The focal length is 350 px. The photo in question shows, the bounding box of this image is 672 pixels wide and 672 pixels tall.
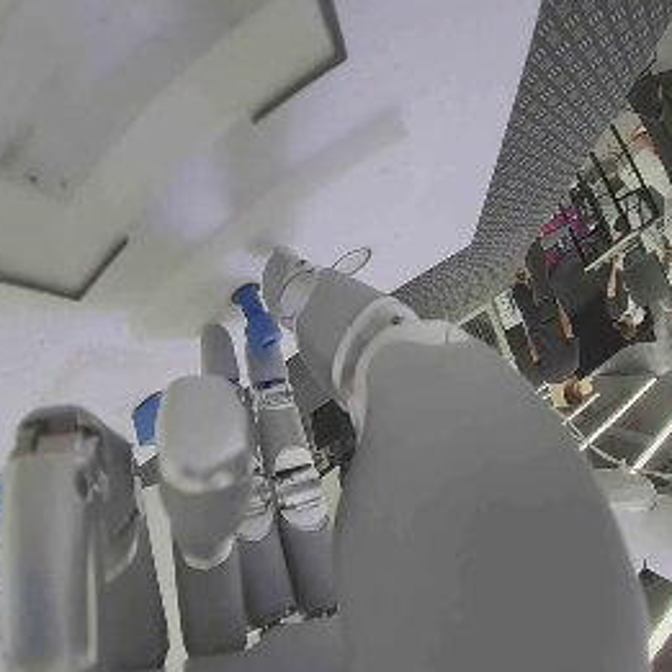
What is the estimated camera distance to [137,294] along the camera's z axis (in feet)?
0.345

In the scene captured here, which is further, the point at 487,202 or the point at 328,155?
the point at 487,202

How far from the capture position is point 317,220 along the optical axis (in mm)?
126

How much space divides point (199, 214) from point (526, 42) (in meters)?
0.110

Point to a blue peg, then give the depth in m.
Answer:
(256, 325), 0.128 m

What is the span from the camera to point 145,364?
5.67 inches

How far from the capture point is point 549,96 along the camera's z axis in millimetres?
124

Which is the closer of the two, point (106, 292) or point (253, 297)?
point (106, 292)

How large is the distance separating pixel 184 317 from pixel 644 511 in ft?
1.719

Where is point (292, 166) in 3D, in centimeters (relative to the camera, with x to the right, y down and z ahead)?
(-1.3, -3.9, 9.6)

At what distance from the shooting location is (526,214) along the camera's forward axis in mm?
252

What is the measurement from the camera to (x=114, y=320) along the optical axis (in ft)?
0.357

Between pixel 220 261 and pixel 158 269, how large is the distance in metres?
0.021

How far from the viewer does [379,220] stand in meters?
0.151

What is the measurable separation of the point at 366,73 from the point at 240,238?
0.055 m

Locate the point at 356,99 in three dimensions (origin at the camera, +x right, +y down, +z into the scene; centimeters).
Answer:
(0.5, -5.2, 8.9)

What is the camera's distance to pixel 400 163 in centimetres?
12.3

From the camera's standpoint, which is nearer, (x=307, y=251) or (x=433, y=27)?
(x=433, y=27)
